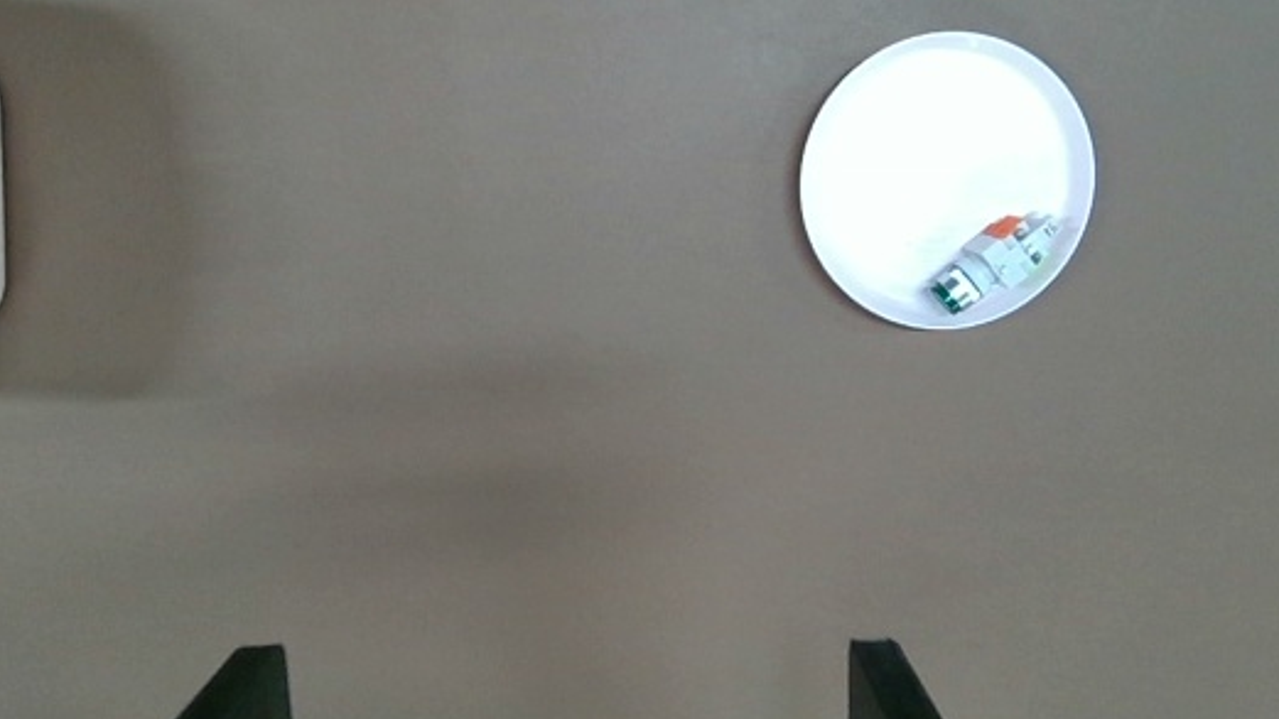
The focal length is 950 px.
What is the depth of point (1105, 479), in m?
0.64
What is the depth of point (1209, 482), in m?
0.64
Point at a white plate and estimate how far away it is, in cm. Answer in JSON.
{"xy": [951, 133], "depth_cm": 59.8}
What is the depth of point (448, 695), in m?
0.66
